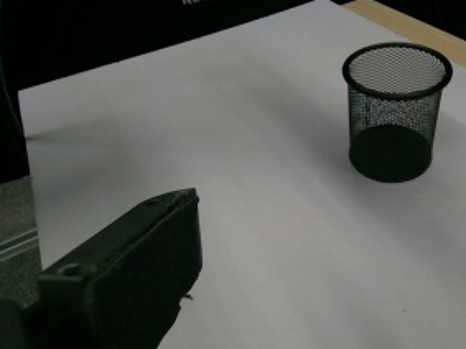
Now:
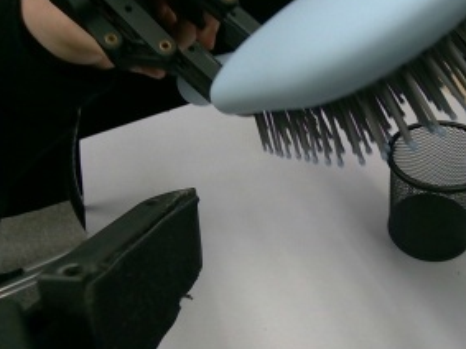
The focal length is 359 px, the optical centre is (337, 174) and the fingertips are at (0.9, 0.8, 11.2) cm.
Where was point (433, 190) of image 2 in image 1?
[390, 97]
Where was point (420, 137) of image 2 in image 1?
[377, 55]
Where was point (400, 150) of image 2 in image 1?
[357, 66]
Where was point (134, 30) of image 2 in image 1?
out of view
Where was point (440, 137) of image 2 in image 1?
[396, 55]
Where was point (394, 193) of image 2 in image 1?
[352, 112]
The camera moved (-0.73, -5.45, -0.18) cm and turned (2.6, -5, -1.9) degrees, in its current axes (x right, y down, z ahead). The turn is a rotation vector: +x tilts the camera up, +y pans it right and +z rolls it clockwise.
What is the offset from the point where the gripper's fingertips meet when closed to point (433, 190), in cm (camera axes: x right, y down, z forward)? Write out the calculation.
Same point in image 1: (390, 97)
Lens distortion: small
Without the rotation = (390, 97) rotated by (-2.6, 5, 1.9) degrees = (424, 115)
Shift in y = 115 − 190 = -75 px
Pixels from centre = 115 − 174 = -59 px
Depth = (focal length × move down − pixels from centre × move ahead) ÷ shift = (359 × (-5.45) − (-59) × (-0.18)) ÷ (-75) = (-1956.55 − 10.62) ÷ (-75) = -1967.17 ÷ (-75) = 26.2 cm
Right of the camera = (x − centre x) × depth ÷ focal length = (433 − 337) × 26.2 ÷ 359 = 7.0 cm
Down from the camera = (y − centre y) × depth ÷ focal length = (190 − 174) × 26.2 ÷ 359 = 1.2 cm
Offset = (right, down, depth) − fingertips = (7.0, 1.2, 26.2) − (0.9, 0.8, 11.2) = (6.1, 0.4, 15.0) cm
Between the fingers? no
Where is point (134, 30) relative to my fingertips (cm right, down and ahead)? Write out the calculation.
Same point in image 1: out of view, so can't triangulate
Depth by eye ≈ 16.1 cm
Right of the camera = (x − centre x) × depth ÷ focal length = (134 − 337) × 16.1 ÷ 359 = -9.1 cm
Down from the camera = (y − centre y) × depth ÷ focal length = (30 − 174) × 16.1 ÷ 359 = -6.5 cm
Offset = (right, down, depth) − fingertips = (-9.1, -6.5, 16.1) − (0.9, 0.8, 11.2) = (-10.0, -7.3, 4.9) cm
Between the fingers? no
